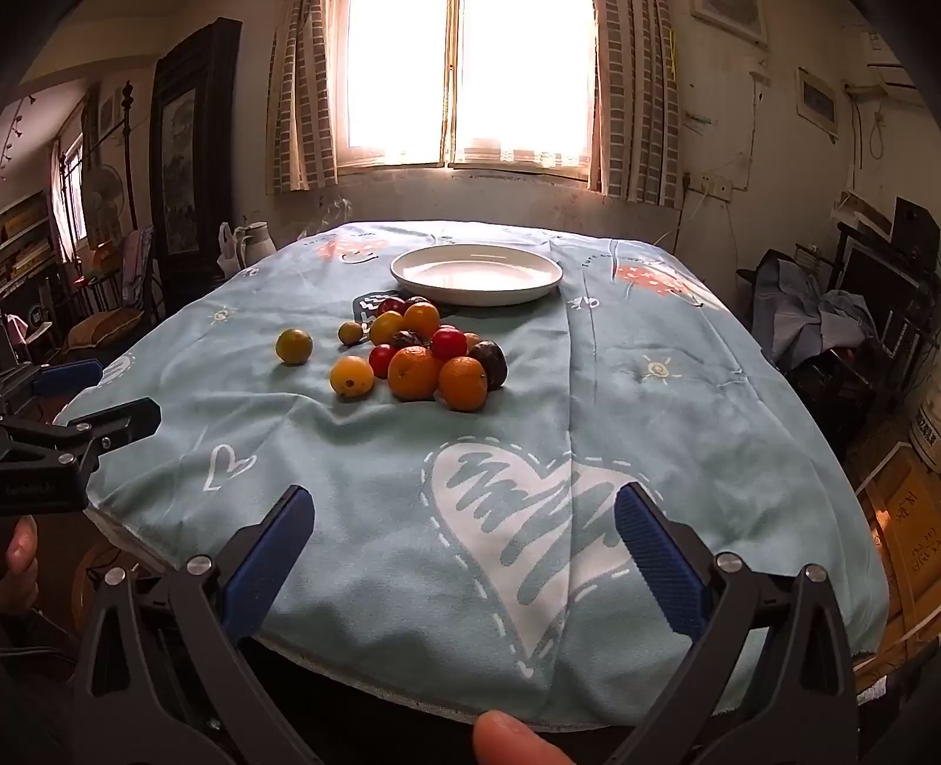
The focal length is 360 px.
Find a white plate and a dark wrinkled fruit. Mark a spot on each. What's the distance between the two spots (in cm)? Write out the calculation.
White plate: pixel (462, 275), depth ≈ 54.7 cm
Dark wrinkled fruit: pixel (485, 352), depth ≈ 30.5 cm
Difference across the image ≈ 14.4 cm
Depth difference = 54.7 - 30.5 = 24.2 cm
Total distance = sqrt(difference across the image^2 + depth difference^2) = sqrt(14.4^2 + 24.2^2) = 28.2 cm
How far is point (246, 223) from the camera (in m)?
1.43
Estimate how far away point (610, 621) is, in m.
0.14
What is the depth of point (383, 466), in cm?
23.7
